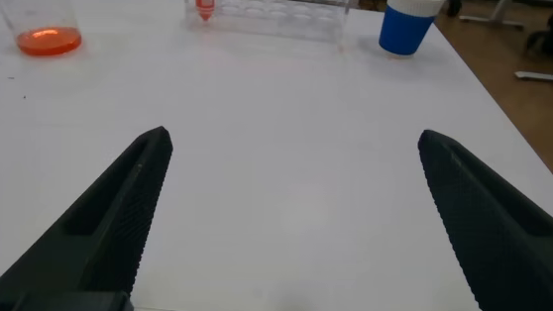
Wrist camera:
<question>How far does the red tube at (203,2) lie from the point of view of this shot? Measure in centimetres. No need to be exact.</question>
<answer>48 centimetres</answer>
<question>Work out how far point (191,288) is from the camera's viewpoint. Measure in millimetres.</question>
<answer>219 millimetres</answer>
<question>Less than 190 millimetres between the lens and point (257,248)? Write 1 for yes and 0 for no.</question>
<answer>0</answer>
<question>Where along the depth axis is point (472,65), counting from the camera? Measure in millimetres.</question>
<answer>2162 millimetres</answer>
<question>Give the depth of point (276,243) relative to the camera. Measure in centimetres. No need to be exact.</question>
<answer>25 centimetres</answer>
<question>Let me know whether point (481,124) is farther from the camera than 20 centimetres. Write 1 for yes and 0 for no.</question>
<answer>1</answer>
